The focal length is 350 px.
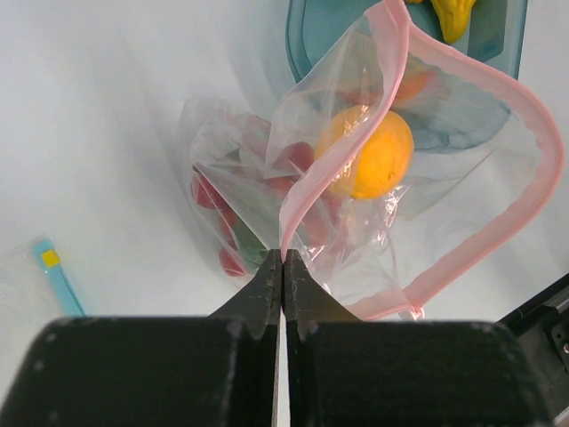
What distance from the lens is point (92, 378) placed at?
0.033 m

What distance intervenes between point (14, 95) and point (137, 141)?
107mm

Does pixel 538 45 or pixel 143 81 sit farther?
pixel 538 45

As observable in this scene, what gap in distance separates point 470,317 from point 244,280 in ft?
0.950

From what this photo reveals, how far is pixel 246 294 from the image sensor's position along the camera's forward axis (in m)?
0.096

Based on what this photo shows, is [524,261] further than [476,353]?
Yes

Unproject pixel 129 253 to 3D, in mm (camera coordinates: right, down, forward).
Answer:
(-142, 39, 325)

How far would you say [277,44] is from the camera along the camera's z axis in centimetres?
38.1

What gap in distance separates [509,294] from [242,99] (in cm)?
41.3

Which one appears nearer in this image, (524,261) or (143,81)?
(143,81)

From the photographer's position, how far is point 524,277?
45.4 centimetres

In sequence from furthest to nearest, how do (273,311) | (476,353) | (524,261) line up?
(524,261) > (273,311) > (476,353)

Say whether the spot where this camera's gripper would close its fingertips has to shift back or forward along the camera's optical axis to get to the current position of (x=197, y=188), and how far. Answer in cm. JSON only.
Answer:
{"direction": "forward", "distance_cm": 19.6}

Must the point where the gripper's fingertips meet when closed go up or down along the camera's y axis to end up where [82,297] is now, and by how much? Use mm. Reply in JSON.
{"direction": "down", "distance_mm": 60}

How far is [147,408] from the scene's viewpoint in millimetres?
31

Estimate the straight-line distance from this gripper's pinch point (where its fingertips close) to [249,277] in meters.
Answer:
0.211

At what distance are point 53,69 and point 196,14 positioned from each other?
146mm

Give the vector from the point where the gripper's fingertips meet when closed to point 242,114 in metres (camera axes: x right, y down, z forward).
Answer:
(-0.040, -0.117, 0.216)

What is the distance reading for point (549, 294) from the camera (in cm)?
46.6

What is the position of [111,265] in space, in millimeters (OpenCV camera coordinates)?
(-157, 50, 320)

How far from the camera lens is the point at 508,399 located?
31mm

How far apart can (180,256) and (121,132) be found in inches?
5.11

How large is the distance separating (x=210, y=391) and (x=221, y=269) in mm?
322

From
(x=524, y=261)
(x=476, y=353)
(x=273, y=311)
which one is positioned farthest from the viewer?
(x=524, y=261)

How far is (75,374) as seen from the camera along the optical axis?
0.033 m

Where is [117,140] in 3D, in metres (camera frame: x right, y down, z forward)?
(-0.155, -0.066, 0.330)

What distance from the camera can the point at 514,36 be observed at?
14.63 inches
